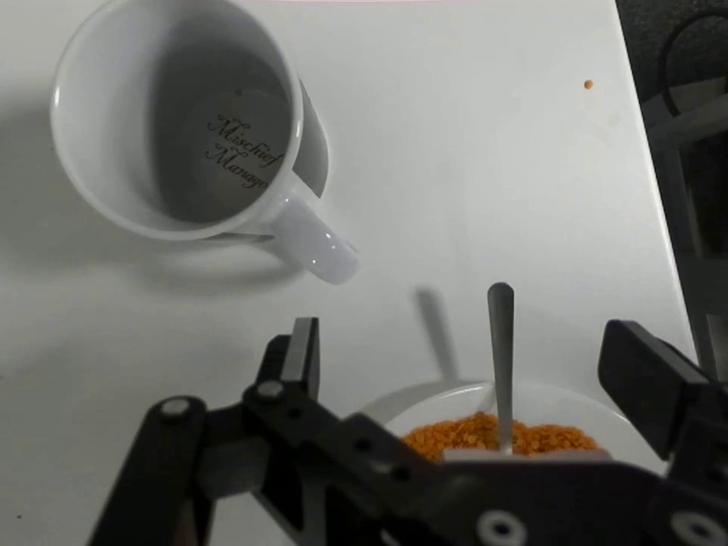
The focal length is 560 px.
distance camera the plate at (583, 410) 28.3 cm.
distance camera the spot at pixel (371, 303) 28.8 cm.
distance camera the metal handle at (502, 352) 27.8 cm.
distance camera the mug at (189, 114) 27.4 cm.
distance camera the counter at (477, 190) 28.4 cm.
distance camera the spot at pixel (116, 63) 20.6 cm.
